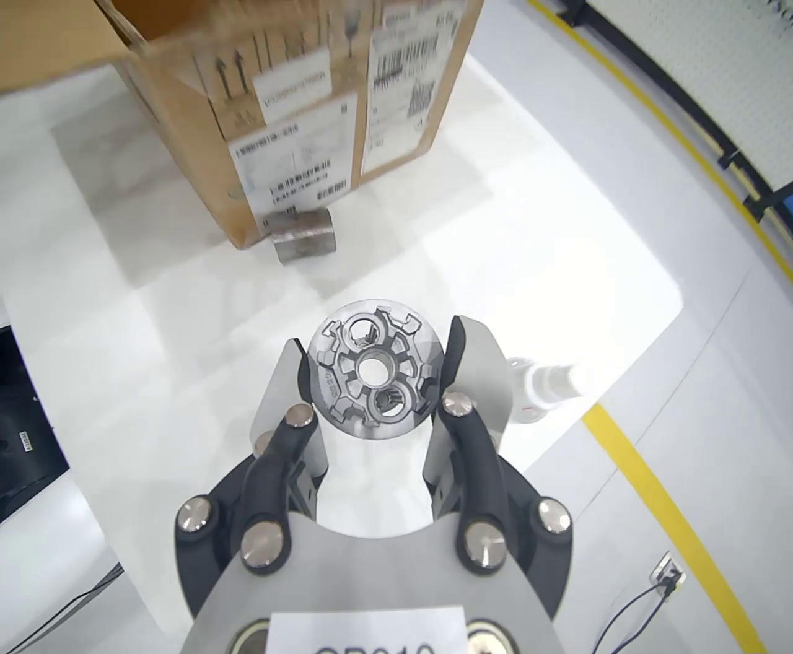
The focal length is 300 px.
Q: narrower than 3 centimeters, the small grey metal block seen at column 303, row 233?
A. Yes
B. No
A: B.
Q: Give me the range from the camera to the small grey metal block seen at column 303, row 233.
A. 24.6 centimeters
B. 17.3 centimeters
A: A.
